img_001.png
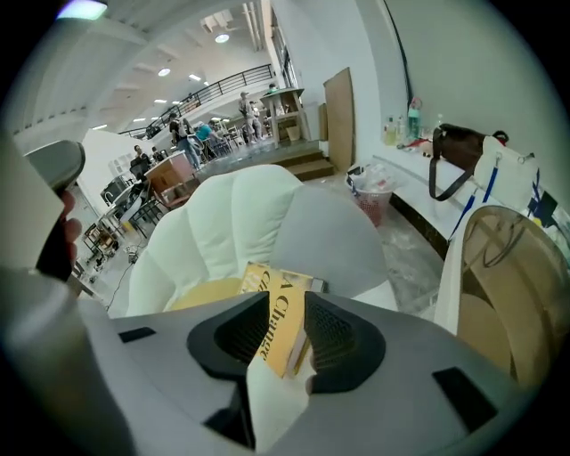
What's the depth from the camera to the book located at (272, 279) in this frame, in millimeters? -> The scene depth at the book located at (272, 279) is 253 mm.
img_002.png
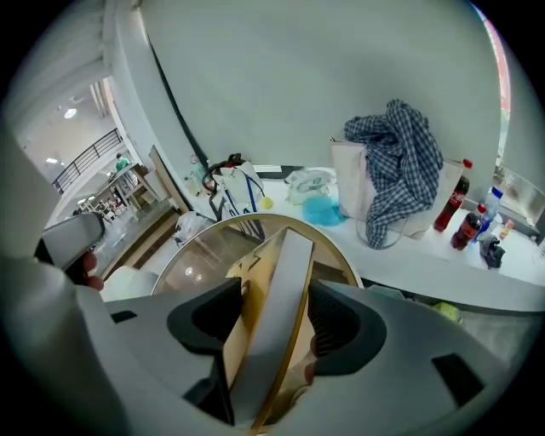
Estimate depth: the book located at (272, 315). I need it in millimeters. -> Measured from the camera, the book located at (272, 315) is 74 mm away.
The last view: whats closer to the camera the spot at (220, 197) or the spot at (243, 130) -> Of the spot at (220, 197) and the spot at (243, 130), nearest the camera position is the spot at (243, 130).
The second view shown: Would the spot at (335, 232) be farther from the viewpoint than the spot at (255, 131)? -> Nope
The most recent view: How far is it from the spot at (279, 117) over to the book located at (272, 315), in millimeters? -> The spot at (279, 117) and the book located at (272, 315) sit about 596 mm from each other.
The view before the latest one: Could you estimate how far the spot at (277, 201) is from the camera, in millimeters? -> In camera coordinates, the spot at (277, 201) has a depth of 340 mm.
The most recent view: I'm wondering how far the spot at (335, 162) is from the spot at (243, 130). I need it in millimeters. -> The spot at (243, 130) and the spot at (335, 162) sit about 508 mm from each other.
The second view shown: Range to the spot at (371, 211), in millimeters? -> Relative to the camera, the spot at (371, 211) sits at a depth of 276 mm.
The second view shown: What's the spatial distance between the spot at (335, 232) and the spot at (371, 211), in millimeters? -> The real-world distance between the spot at (335, 232) and the spot at (371, 211) is approximately 137 mm.
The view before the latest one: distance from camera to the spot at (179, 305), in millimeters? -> Looking through the camera, the spot at (179, 305) is about 377 mm away.
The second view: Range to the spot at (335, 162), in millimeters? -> The distance between the lens and the spot at (335, 162) is 350 mm.
